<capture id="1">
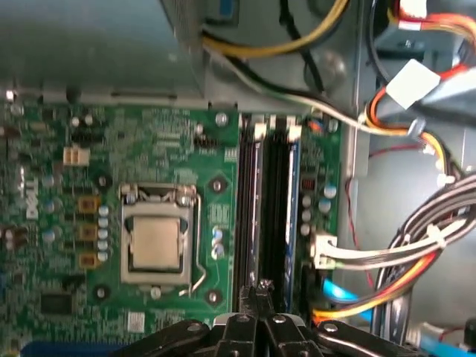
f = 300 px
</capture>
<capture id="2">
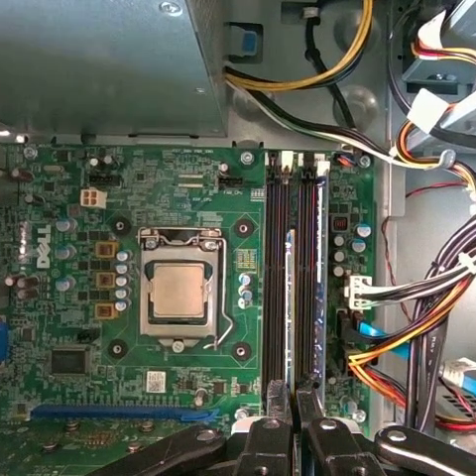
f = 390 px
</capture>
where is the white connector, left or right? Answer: left
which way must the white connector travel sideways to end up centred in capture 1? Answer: left
